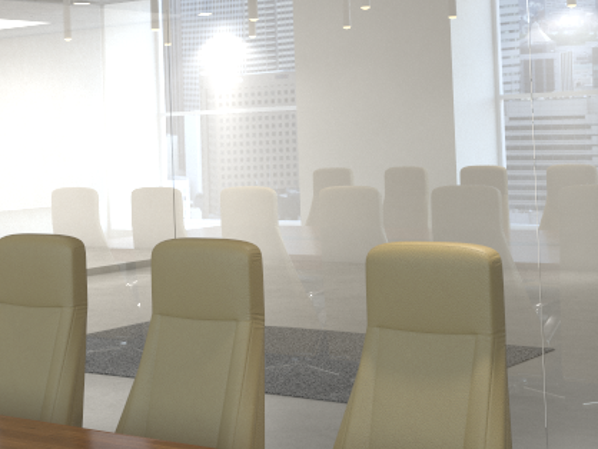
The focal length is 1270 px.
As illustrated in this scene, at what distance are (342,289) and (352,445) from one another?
2.19m

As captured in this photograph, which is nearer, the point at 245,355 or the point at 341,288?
the point at 245,355

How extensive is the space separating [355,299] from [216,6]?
162cm

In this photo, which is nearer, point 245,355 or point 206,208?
point 245,355

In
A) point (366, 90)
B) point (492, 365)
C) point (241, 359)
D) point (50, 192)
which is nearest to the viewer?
point (492, 365)

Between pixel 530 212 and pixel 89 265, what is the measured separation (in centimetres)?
261

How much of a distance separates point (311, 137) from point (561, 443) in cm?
177

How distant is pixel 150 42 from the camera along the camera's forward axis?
259 inches

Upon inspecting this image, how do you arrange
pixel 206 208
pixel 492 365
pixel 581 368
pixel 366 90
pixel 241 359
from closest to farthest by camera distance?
pixel 492 365 < pixel 241 359 < pixel 581 368 < pixel 366 90 < pixel 206 208

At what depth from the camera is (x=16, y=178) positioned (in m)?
7.23

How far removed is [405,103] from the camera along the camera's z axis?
5.75 meters

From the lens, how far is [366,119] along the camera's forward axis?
19.3 feet

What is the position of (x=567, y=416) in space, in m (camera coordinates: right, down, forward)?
(1.11, 0.79, 5.45)

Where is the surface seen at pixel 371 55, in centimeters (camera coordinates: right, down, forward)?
(33, -78, 583)

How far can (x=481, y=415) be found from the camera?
367cm

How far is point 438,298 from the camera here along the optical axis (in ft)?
12.4

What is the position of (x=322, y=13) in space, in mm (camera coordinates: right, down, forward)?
(113, -998, 5959)

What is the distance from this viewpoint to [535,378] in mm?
5512

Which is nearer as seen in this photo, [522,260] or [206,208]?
[522,260]

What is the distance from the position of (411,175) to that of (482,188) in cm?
35

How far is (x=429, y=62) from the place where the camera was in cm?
566

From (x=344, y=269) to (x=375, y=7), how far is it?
1229mm

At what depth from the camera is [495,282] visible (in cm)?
372
